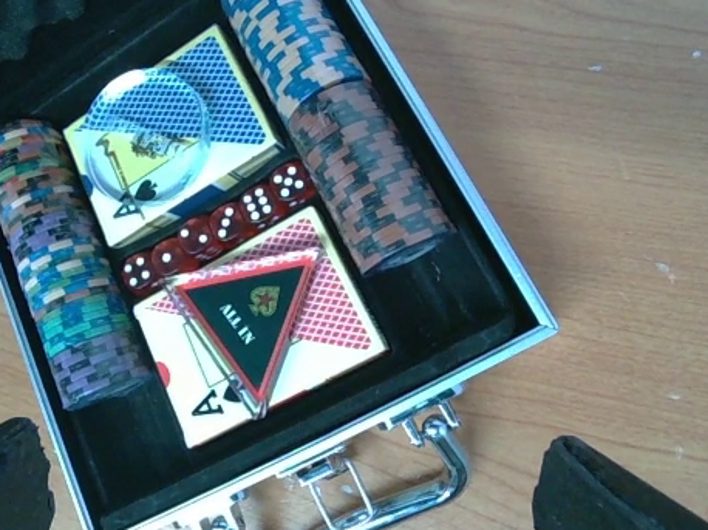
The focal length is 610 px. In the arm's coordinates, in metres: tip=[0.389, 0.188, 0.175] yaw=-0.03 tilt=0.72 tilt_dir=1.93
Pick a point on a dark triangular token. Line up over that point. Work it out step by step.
Dark triangular token: pixel (249, 312)
Going straight down, the gripper lands at: (412, 396)
Gap right in the picture ≈ -0.063 m
Gap up in the picture ≈ 0.032 m
Picture right, in the arm's axes = (cos(yaw), sin(yaw)) = (cos(-0.03), sin(-0.03)) = (1.000, -0.030)
Picture up, in the arm's axes = (-sin(yaw), cos(yaw)) = (0.030, 1.000)
Move = gap right · picture right + gap up · picture up = -0.063 · (1.000, -0.030) + 0.032 · (0.030, 1.000) = (-0.062, 0.034) m
Goal = tip + move = (0.389, 0.188) + (-0.062, 0.034) = (0.327, 0.222) m
Length of the move = √((-0.062)² + 0.034²) = 0.071 m
Already lined up (within 0.02 m)? 0.071 ≥ 0.02, so no
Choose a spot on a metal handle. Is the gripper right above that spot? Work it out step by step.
Metal handle: pixel (388, 510)
Going straight down, the gripper lands at: (412, 396)
Gap right in the picture ≈ -0.015 m
Gap up in the picture ≈ -0.045 m
Picture right, in the arm's axes = (cos(yaw), sin(yaw)) = (cos(-0.03), sin(-0.03)) = (1.000, -0.030)
Picture up, in the arm's axes = (-sin(yaw), cos(yaw)) = (0.030, 1.000)
Move = gap right · picture right + gap up · picture up = -0.015 · (1.000, -0.030) + (-0.045) · (0.030, 1.000) = (-0.016, -0.045) m
Goal = tip + move = (0.389, 0.188) + (-0.016, -0.045) = (0.373, 0.143) m
Length of the move = √((-0.016)² + (-0.045)²) = 0.048 m
Lined up (within 0.02 m)? 0.048 ≥ 0.02, so no
